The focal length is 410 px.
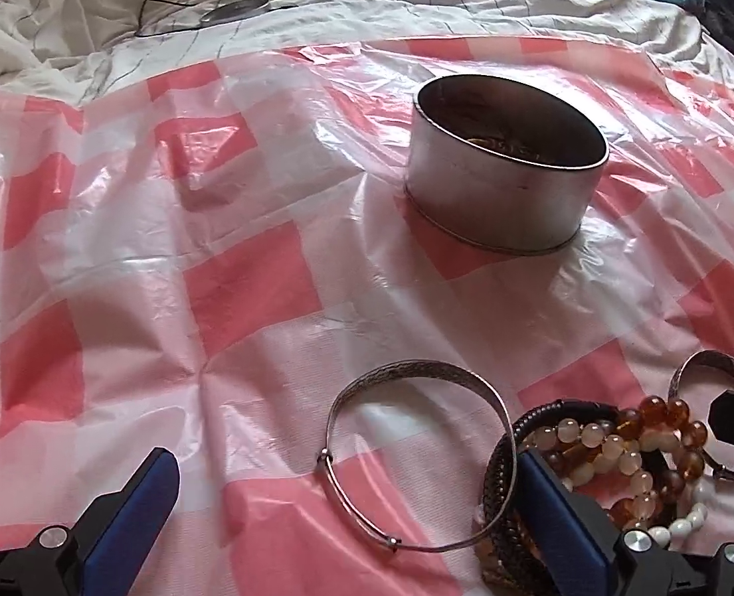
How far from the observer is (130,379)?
14.0cm

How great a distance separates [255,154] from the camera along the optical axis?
0.20m

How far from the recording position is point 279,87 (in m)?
0.24

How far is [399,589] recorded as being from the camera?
0.285 ft

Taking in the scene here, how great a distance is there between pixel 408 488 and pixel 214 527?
0.194 feet

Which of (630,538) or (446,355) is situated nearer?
(630,538)

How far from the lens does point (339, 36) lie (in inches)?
13.37

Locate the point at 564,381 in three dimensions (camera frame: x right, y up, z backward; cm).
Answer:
(7.6, -3.0, -14.2)

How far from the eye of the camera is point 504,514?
3.82 inches

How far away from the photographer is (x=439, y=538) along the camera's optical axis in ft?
0.33

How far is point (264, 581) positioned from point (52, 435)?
102mm

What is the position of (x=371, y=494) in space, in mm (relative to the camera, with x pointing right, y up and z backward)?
(2, -58, -111)

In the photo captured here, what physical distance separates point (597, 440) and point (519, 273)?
8.5cm

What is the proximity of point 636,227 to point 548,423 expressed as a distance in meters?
0.14

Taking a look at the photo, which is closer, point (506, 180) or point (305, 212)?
point (506, 180)

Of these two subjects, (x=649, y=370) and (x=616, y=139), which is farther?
(x=616, y=139)

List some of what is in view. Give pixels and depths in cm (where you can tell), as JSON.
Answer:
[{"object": "round metal tin", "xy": [503, 172], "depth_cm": 15.1}, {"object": "pink checked plastic sheet", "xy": [244, 278], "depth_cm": 16.7}, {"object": "thin silver bangle", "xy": [410, 457]}]

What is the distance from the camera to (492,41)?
1.084ft
